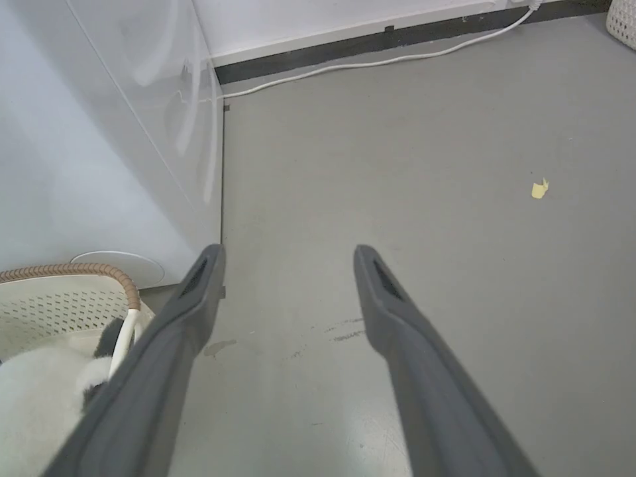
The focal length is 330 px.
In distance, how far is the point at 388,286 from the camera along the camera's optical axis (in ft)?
0.317

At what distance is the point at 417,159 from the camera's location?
577 millimetres

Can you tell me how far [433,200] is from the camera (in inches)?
20.88

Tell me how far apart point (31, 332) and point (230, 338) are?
287 millimetres

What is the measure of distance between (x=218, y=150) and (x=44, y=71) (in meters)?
0.413

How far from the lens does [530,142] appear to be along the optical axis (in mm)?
581

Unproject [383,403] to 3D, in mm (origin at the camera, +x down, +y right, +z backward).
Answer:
(188, 73, -381)

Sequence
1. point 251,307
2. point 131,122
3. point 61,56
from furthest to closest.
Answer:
point 251,307 > point 131,122 > point 61,56

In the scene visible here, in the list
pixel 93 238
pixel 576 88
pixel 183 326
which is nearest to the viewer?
pixel 183 326

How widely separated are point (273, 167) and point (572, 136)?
514 millimetres

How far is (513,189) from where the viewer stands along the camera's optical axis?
0.533 meters

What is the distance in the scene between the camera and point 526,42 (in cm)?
73.0

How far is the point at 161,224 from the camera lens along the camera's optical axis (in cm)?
32.3

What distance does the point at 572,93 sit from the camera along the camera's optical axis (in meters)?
0.637

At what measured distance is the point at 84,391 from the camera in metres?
0.301

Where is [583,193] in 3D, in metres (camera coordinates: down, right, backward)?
(-0.068, 0.396, -0.520)

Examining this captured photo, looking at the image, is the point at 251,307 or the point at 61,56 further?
the point at 251,307

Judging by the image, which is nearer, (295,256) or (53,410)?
(53,410)

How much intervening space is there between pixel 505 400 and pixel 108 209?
466 millimetres

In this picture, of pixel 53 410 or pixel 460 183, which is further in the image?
pixel 460 183

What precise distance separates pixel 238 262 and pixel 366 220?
210 mm

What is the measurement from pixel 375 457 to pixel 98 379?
1.004 ft

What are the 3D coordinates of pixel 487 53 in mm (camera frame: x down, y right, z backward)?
(-395, 361, -718)
